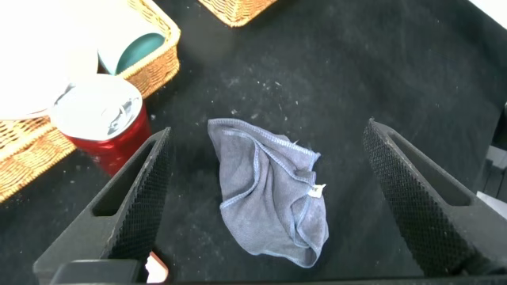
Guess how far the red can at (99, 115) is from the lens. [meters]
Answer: 0.173
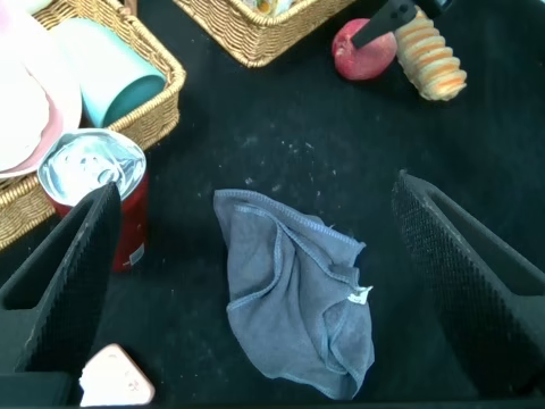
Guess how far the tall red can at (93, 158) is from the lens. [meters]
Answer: 0.207
